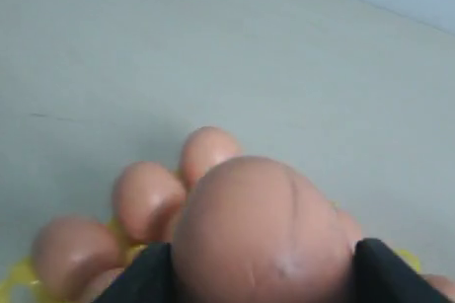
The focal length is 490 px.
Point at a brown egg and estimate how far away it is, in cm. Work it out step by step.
Pixel: (262, 255)
Opposite edges: (176, 276), (352, 276)
Span in the image = 352 - 176 = 176 px
True span ≈ 3.8 cm
Depth = focal length × true span / span in the image = 490 × 3.8 / 176 = 10.6 cm
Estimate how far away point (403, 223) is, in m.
0.328
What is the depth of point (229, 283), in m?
0.096
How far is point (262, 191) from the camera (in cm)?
10.5
